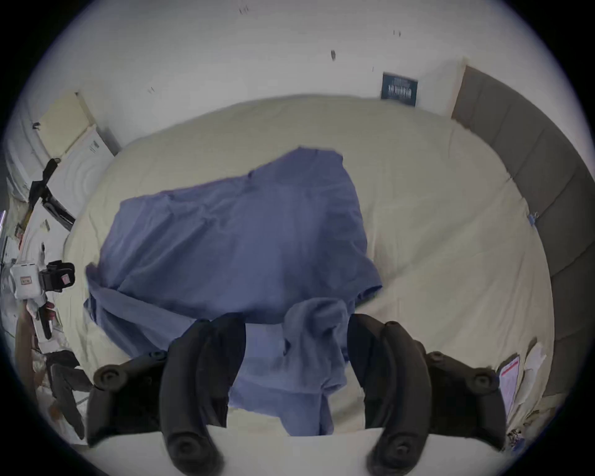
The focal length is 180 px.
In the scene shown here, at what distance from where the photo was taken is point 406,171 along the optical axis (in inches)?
11.21

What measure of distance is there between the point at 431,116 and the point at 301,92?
0.572 meters

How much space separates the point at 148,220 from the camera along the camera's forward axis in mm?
285

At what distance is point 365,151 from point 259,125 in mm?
315

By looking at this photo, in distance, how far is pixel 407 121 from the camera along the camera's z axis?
0.412 meters

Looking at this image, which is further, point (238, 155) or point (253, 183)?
point (238, 155)

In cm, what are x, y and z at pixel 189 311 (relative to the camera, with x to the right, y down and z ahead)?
(-14.9, 10.1, 20.0)

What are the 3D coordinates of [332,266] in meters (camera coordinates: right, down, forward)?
(0.041, 0.033, 0.201)

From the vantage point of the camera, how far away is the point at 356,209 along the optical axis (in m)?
0.236

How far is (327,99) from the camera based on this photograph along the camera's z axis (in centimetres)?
53.6

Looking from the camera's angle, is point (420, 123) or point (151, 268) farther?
point (420, 123)

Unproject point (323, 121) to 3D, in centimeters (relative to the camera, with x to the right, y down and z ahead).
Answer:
(7.1, -32.1, 41.4)

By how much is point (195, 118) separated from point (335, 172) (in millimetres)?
832

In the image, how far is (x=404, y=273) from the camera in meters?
0.199

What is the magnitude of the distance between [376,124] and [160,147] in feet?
2.607

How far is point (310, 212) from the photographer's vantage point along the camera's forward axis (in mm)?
239

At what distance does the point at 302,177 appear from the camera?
0.264m

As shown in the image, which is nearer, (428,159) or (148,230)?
(148,230)

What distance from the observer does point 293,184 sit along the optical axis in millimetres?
262

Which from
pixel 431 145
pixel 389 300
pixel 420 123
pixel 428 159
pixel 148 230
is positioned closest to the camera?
pixel 389 300

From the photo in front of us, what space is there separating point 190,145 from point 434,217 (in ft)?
2.182

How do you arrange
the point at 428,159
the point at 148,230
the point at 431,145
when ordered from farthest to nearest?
the point at 431,145
the point at 428,159
the point at 148,230

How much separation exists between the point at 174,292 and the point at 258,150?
33.2 centimetres
